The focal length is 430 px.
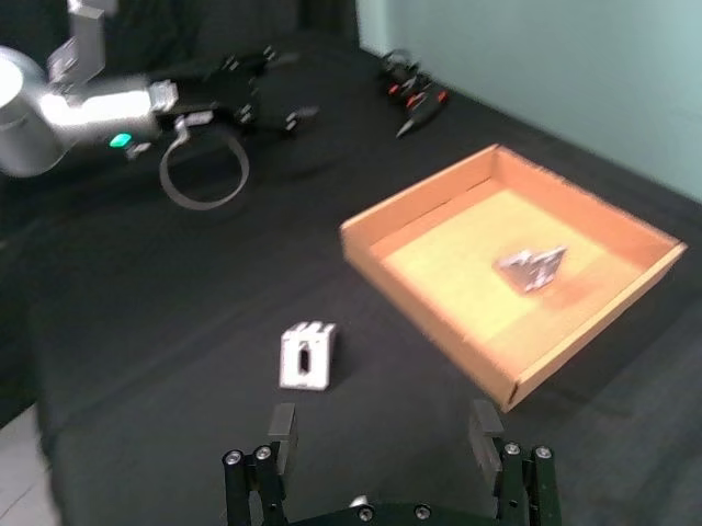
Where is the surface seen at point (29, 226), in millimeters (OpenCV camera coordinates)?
(-356, -42, 475)

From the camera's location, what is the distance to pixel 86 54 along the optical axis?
352mm

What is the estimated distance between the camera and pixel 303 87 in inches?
26.47

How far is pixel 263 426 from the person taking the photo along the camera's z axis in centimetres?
30.6

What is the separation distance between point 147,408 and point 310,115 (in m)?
0.293

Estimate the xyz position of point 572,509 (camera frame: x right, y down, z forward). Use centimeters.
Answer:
(13.4, 14.8, 25.8)

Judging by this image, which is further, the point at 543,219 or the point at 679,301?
the point at 543,219

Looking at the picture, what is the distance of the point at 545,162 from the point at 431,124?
0.512 feet

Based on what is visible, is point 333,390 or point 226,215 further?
point 226,215

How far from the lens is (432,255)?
0.407 meters

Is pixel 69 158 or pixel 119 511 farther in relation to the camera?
pixel 69 158

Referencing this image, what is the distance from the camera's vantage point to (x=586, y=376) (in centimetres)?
31.6

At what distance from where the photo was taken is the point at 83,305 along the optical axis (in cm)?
39.3

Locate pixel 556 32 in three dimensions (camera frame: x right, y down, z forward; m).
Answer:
(0.362, -0.407, 0.750)

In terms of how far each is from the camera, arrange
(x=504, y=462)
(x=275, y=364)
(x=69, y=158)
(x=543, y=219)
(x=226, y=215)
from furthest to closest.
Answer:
(x=69, y=158), (x=226, y=215), (x=543, y=219), (x=275, y=364), (x=504, y=462)

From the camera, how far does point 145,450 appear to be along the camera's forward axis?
29.9 cm

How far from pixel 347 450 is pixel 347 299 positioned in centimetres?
13.0

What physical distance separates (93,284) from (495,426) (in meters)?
0.397

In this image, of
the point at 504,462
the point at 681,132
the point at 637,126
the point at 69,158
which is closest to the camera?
the point at 504,462

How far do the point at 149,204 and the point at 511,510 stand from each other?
0.482 meters

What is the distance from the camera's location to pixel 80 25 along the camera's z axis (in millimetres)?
333

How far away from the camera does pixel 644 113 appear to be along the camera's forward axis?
69.4 centimetres

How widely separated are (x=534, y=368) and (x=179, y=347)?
271mm
